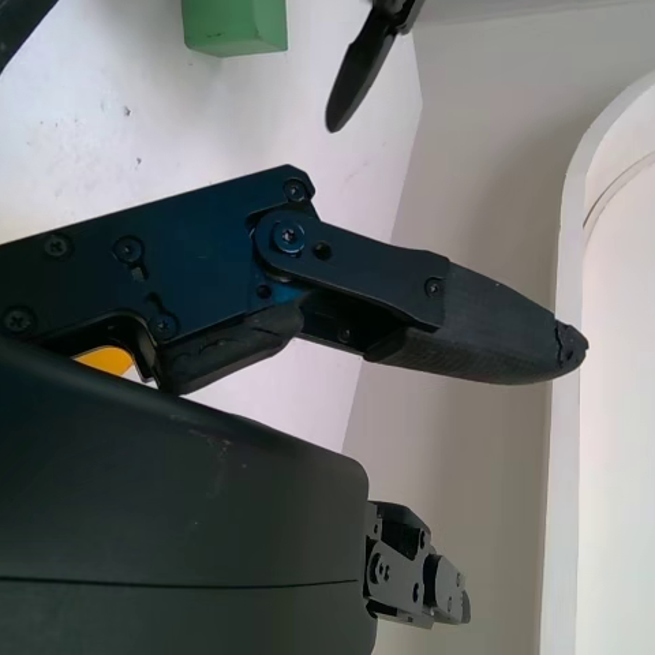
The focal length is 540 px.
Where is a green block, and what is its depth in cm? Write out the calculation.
Location: (223, 27)
Endpoints: (184, 28), (285, 28)
Size in pixels = 285 − 184 = 101 px
Real size ≈ 5.8 cm
Distance from the camera = focal length × real size ÷ size in pixels = 540 × 5.8 ÷ 101 = 31.0 cm
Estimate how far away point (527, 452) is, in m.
0.637
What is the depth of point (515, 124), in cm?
78.0
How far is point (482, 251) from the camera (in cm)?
73.9
